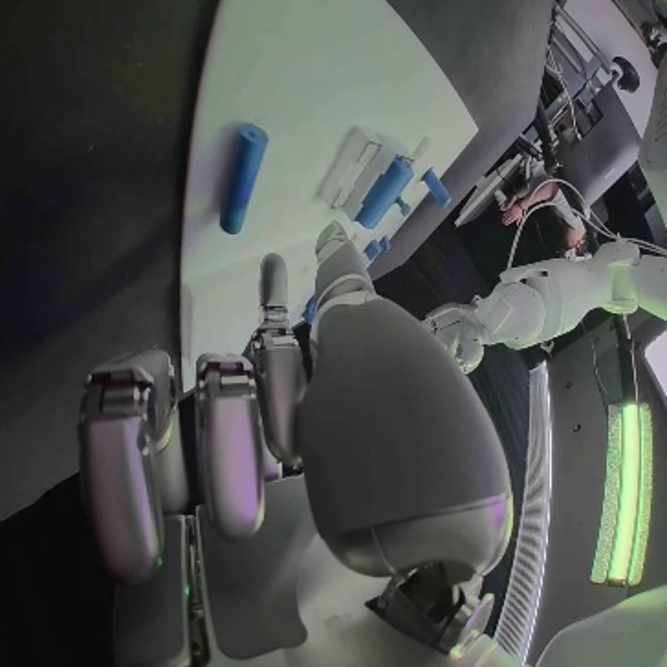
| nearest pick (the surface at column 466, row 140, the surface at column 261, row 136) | The surface at column 261, row 136. |
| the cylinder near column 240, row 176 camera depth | 10.1 centimetres. |
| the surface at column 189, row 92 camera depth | 6.9 centimetres. |
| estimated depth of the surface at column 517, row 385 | 228.9 centimetres. |
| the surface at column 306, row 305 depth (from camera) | 39.3 centimetres. |
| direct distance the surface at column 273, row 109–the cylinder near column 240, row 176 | 3.3 centimetres. |
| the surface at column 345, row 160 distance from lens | 16.2 centimetres. |
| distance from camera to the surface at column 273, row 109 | 9.9 centimetres. |
